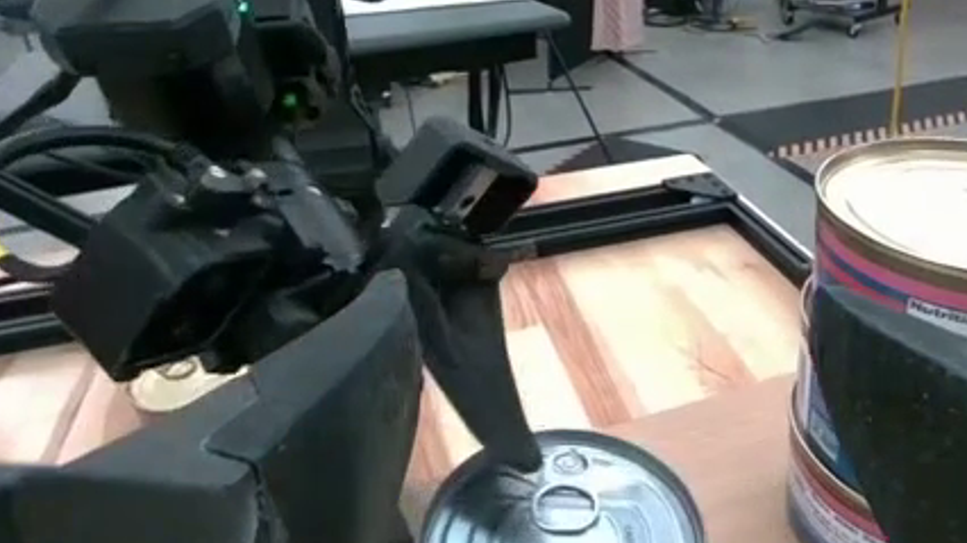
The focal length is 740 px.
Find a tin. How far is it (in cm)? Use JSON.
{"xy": [586, 523], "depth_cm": 21.3}
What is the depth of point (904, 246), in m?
0.181
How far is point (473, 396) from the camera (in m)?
0.226
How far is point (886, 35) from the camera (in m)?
4.523
